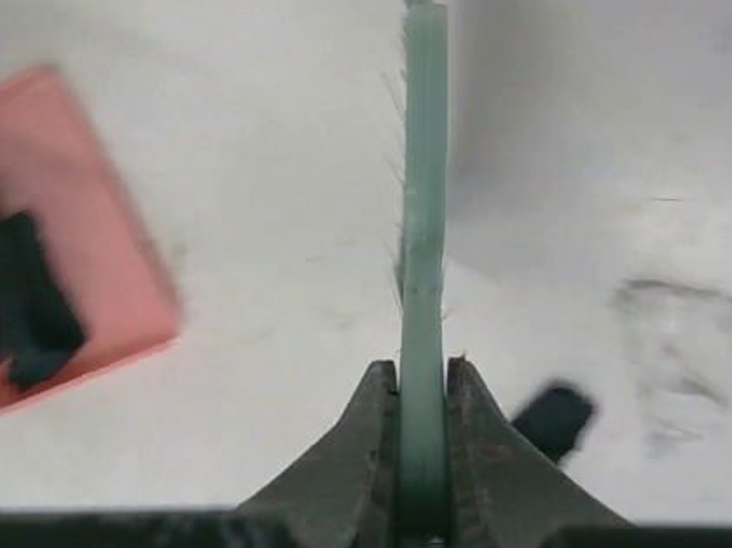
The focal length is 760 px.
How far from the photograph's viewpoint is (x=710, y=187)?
30.4 cm

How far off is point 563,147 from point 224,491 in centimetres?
25.0

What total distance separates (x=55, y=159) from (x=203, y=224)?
8.1 cm

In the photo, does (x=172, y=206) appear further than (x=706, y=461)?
Yes

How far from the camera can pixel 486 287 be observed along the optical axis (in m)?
0.34

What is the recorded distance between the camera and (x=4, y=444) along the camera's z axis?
433mm

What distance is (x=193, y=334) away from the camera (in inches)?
15.15

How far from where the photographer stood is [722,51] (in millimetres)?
290

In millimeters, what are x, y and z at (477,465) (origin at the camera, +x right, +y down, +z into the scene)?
(13, 23, 89)

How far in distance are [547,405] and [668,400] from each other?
2.16 inches

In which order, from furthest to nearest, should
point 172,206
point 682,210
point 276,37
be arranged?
point 172,206 > point 276,37 > point 682,210

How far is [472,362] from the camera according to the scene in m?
0.35

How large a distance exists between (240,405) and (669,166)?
23.7cm

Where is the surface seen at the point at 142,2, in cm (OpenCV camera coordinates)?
(-10.0, -12.2, 34.5)

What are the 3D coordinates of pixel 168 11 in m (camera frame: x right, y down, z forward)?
(-0.088, -0.118, 0.344)

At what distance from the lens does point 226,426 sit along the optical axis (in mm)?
394

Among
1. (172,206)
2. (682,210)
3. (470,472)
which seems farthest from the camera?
(172,206)

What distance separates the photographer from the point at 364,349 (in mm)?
363

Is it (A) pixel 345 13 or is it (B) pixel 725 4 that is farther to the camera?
(A) pixel 345 13

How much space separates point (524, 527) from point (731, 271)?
282 mm

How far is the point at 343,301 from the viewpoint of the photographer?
0.36m

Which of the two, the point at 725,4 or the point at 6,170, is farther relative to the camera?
the point at 6,170

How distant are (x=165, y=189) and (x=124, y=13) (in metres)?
0.08
